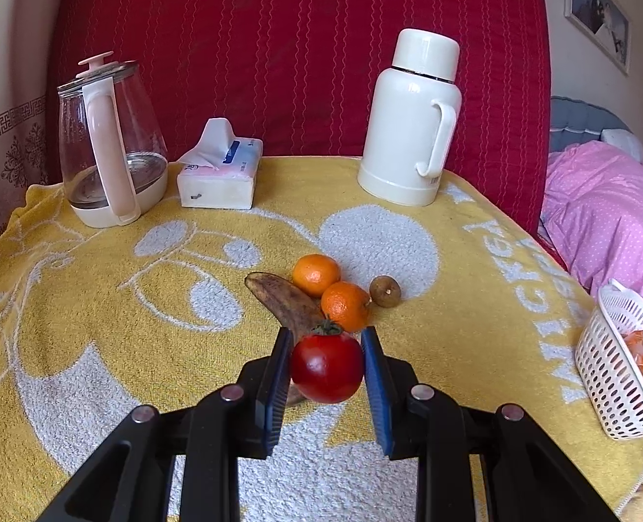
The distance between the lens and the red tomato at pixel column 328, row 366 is 10.2 cm.
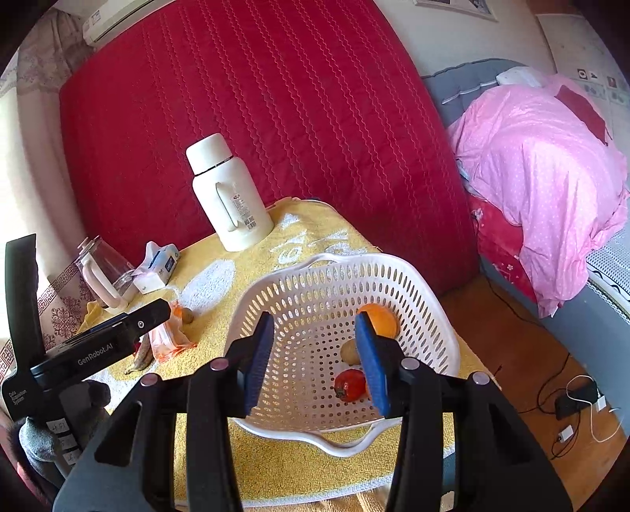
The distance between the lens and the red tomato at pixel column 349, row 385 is 17.4 cm.
